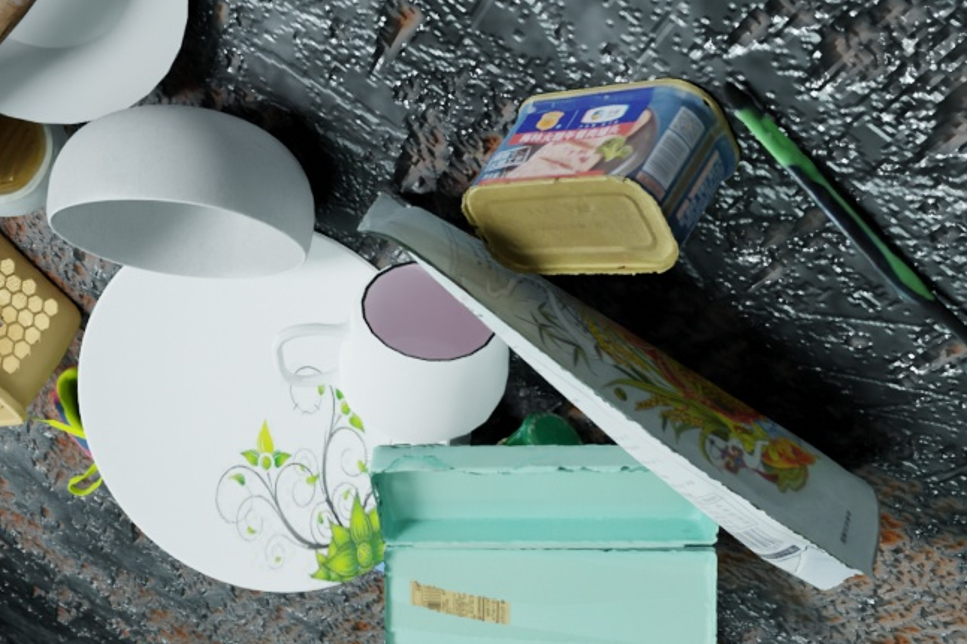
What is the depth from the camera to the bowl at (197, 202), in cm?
70.5
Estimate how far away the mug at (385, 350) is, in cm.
71.0
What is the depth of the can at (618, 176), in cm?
56.0
